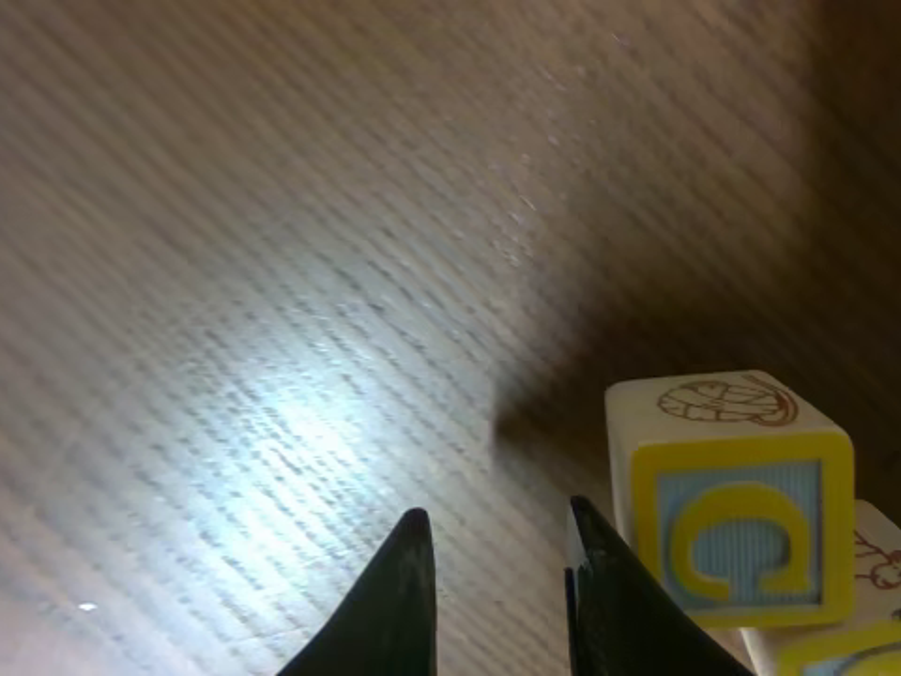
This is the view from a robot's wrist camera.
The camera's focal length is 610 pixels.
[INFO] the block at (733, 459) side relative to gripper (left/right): right
